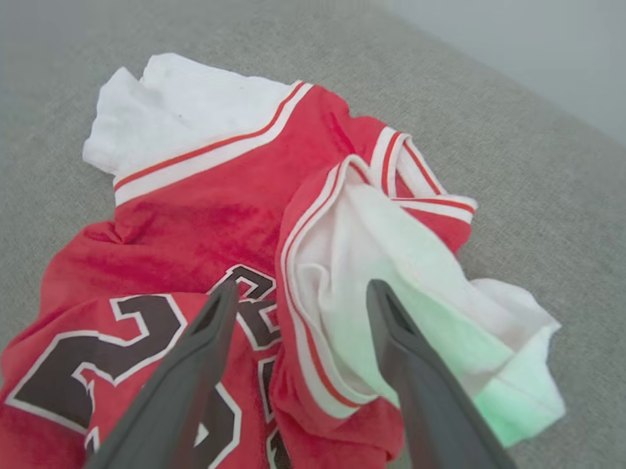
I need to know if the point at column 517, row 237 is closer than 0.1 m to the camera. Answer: No.
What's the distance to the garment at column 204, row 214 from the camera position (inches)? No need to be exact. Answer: 7 in.
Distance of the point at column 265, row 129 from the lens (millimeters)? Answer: 209 mm.
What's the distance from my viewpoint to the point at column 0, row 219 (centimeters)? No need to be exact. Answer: 21 cm.
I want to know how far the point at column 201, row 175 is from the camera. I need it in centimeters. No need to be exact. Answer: 19 cm.
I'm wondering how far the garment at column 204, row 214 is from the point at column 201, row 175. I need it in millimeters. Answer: 23 mm.
